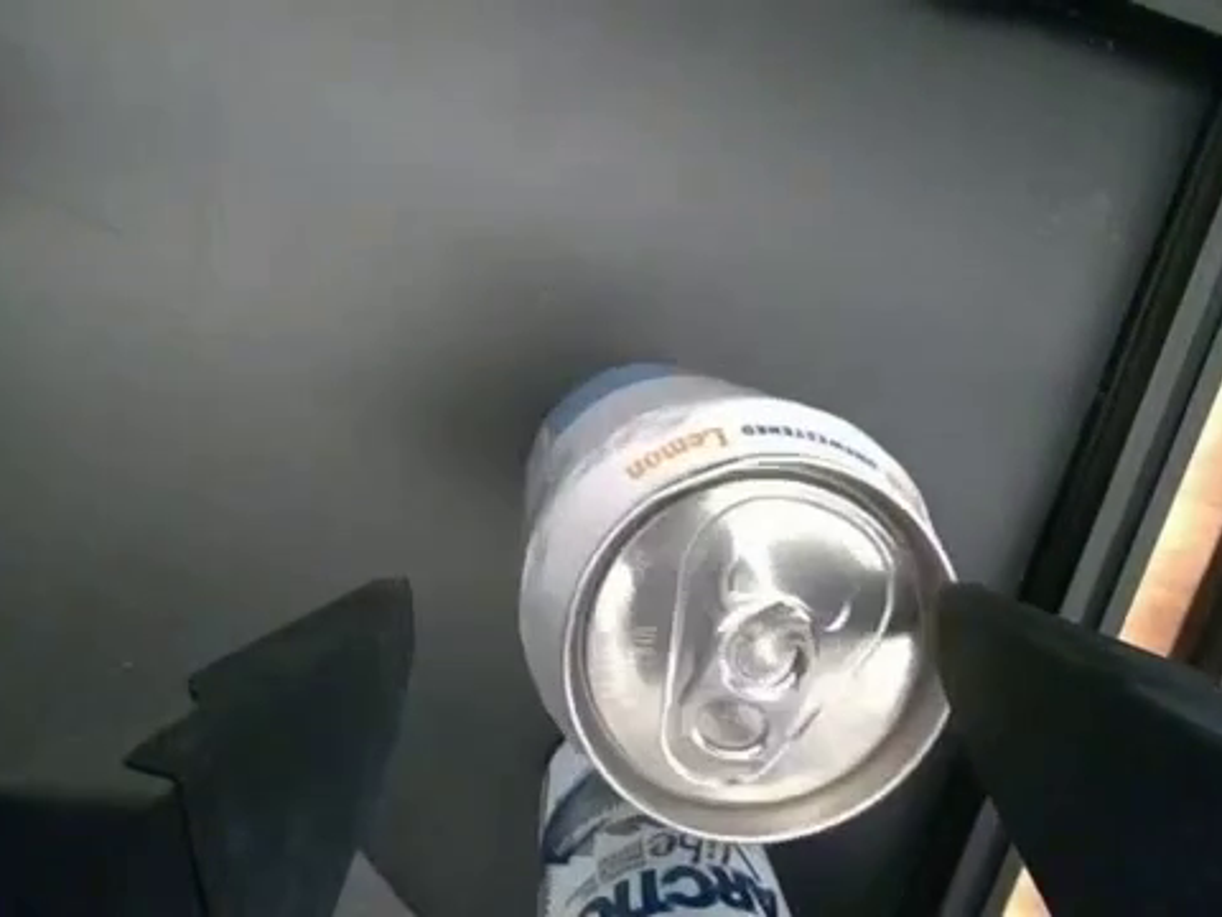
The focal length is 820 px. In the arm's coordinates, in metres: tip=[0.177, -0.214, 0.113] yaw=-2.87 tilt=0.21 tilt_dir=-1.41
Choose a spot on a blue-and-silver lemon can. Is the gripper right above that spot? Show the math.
Blue-and-silver lemon can: at (737, 625)
Where the gripper would land: (677, 594)
Offset right in the image ≈ 0.008 m
Offset up in the image ≈ -0.004 m
Image right, in the arm's axes = (cos(yaw), sin(yaw)) = (cos(-2.87), sin(-2.87)) = (-0.963, -0.268)
Image up, in the arm's axes = (-sin(yaw), cos(yaw)) = (0.268, -0.963)
Move = offset right · image right + offset up · image up = 0.008 · (-0.963, -0.268) + (-0.004) · (0.268, -0.963) = (-0.009, 0.002) m
New position = tip + move = (0.177, -0.214) + (-0.009, 0.002) = (0.168, -0.212) m
Distance to move = √((-0.009)² + 0.002²) = 0.009 m
Lined up (within 0.02 m)? 0.009 < 0.02, so yes
